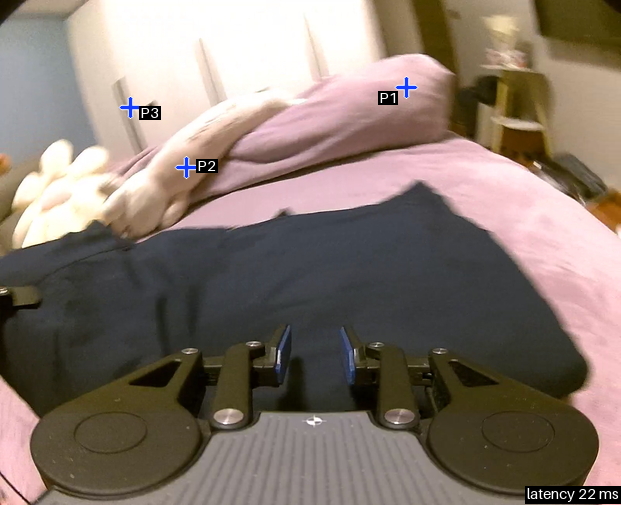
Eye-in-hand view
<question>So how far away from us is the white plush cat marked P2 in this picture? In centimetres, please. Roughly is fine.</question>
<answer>approx. 66 cm</answer>
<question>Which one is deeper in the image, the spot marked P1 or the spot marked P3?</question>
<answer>the spot marked P3</answer>
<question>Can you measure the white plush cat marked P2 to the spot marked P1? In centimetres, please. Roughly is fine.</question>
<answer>approx. 58 cm</answer>
